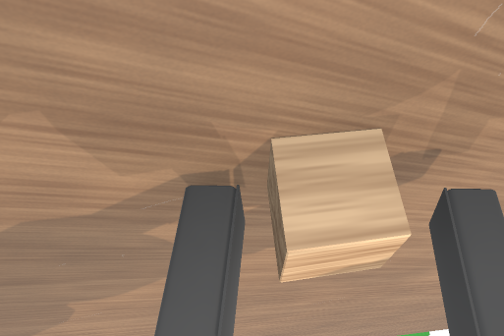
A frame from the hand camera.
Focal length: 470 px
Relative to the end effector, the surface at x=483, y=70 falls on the right.
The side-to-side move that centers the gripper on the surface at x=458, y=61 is 2.3 centimetres to the right.
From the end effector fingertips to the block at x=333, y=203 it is 2.0 centimetres.
